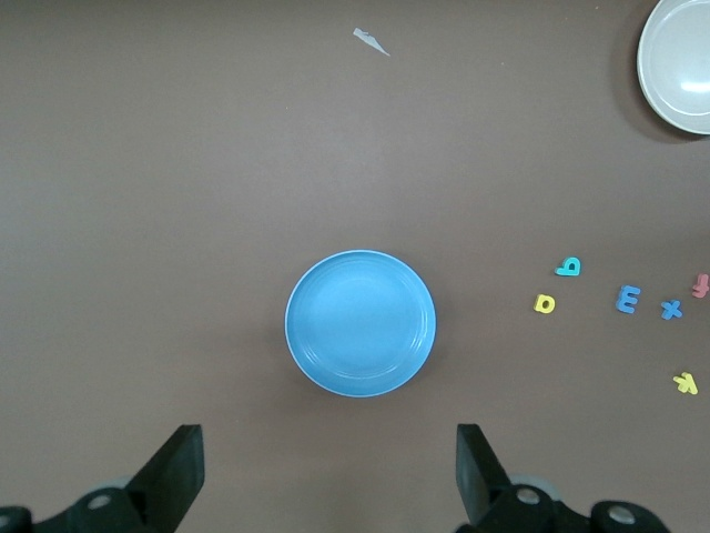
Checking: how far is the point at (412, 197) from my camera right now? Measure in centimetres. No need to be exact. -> Roughly 57 cm.
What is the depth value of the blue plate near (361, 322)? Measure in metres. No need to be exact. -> Maybe 0.58 m.
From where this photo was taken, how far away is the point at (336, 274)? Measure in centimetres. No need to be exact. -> Roughly 57 cm.
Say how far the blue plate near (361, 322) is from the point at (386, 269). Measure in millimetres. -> Somewhere around 80 mm.
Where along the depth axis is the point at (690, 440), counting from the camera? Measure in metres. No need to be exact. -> About 0.62 m.
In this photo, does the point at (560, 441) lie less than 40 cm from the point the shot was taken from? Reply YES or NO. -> NO
